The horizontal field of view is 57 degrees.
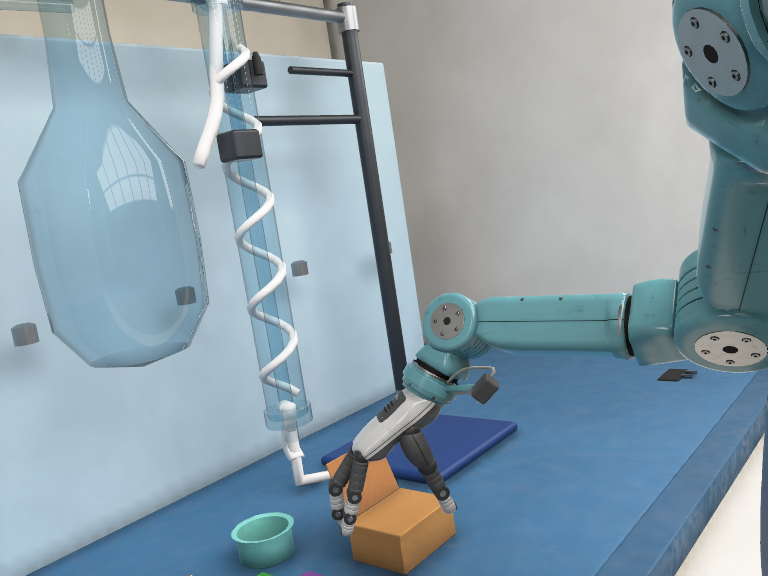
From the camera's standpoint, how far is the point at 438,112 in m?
2.256

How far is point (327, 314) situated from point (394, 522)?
769 mm

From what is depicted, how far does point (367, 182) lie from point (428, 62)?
0.829 meters

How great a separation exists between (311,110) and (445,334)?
1079 millimetres

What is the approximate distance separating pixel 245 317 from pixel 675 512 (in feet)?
3.003

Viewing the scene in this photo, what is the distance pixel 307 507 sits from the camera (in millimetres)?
1262

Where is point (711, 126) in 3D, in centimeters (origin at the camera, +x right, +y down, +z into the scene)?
(21.0, -10.3, 45.4)

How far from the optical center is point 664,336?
643 millimetres

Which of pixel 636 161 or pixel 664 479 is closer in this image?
pixel 664 479

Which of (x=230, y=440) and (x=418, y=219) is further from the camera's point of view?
(x=418, y=219)

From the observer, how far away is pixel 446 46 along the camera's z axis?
2.192 metres

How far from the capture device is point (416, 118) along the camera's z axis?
2.313 meters

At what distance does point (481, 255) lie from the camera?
2259 millimetres

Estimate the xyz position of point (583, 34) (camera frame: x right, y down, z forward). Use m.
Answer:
(0.541, -0.687, 1.920)

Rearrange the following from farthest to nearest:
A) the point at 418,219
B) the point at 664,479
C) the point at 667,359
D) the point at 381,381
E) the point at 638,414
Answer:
the point at 418,219
the point at 381,381
the point at 638,414
the point at 664,479
the point at 667,359

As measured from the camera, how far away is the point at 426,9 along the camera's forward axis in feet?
7.254

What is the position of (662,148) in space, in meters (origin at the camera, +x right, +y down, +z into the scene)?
(0.727, -0.364, 1.849)

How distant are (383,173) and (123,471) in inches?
39.52

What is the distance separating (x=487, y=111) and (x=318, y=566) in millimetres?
1507

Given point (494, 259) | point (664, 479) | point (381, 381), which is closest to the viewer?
point (664, 479)

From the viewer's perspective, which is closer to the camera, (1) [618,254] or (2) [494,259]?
(1) [618,254]

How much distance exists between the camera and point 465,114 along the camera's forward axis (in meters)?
2.196

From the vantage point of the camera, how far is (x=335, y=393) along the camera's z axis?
173.5 centimetres
